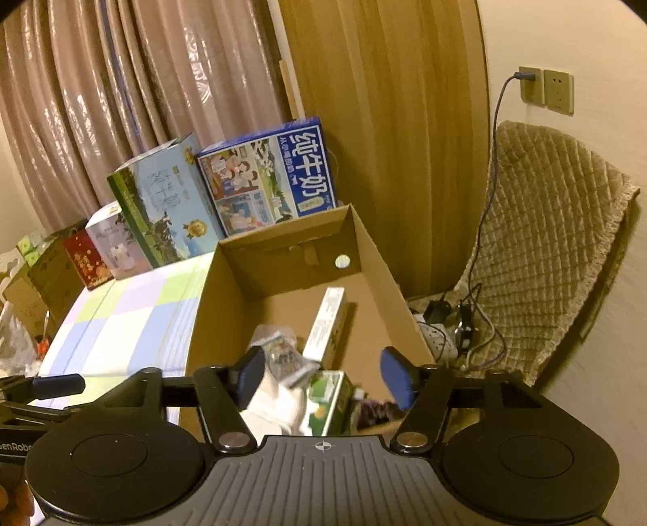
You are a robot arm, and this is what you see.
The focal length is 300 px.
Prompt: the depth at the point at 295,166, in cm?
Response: 60.6 cm

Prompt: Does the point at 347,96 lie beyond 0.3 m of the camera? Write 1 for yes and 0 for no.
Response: 1

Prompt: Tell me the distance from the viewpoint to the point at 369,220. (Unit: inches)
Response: 32.0 in

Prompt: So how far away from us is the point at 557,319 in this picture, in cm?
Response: 48.0 cm

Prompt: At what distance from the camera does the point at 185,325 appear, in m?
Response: 0.508 m

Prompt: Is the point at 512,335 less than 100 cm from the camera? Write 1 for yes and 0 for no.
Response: 1

